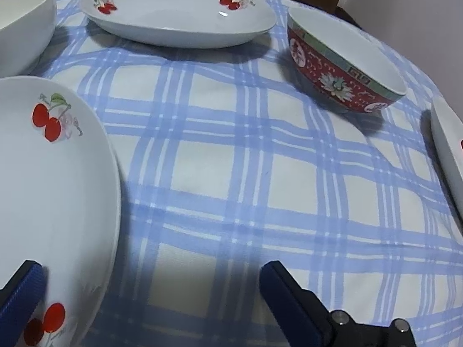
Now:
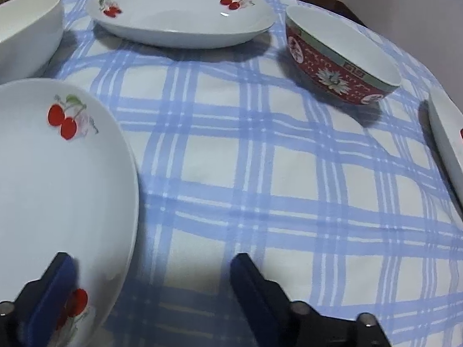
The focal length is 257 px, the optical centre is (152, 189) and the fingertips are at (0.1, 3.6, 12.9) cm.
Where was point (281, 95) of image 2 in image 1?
[280, 100]
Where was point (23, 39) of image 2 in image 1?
[12, 35]
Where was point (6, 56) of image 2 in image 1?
out of view
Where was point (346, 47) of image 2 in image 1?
[350, 52]
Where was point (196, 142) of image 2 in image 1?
[188, 148]
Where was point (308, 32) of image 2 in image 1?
[312, 35]
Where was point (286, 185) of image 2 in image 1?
[284, 197]
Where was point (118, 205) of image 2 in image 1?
[101, 216]
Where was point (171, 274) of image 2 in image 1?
[156, 292]
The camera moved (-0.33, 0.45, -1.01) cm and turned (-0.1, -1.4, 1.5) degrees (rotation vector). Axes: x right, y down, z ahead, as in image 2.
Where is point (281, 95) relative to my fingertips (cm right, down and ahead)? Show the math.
Same point in image 1: (280, 100)
Lens distortion: too large to triangulate
Depth ≈ 14.6 cm
Right of the camera ≈ 8.5 cm
Down from the camera ≈ -6.2 cm
Offset = (right, down, depth) - fingertips = (8.5, -6.2, 14.6) - (0.1, 3.6, 12.9) = (8.4, -9.8, 1.7) cm
Between the fingers? no
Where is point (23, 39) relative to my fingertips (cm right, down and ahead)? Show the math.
Same point in image 1: (12, 35)
Lens distortion: too large to triangulate
Depth ≈ 14.7 cm
Right of the camera ≈ -9.5 cm
Down from the camera ≈ -11.0 cm
Offset = (right, down, depth) - fingertips = (-9.5, -11.0, 14.7) - (0.1, 3.6, 12.9) = (-9.6, -14.6, 1.8) cm
Between the fingers? no
